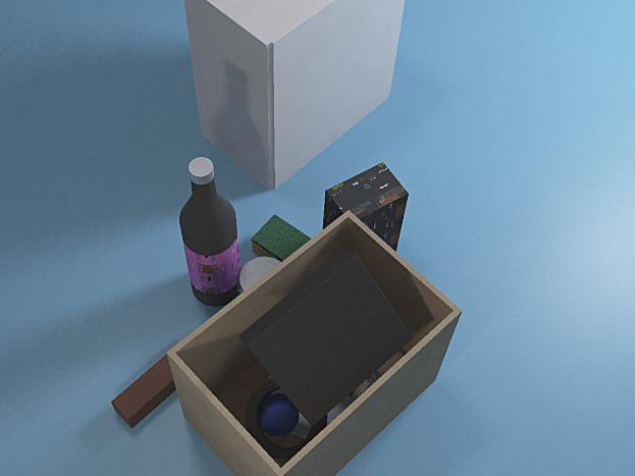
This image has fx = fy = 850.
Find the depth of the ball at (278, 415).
Roughly 111.6 cm from the viewpoint.
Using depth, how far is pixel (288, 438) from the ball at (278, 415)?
About 8.0 cm, straight-line.
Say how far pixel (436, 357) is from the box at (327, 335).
It's about 19.0 cm.
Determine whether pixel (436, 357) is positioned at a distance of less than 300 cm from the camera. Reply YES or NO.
YES
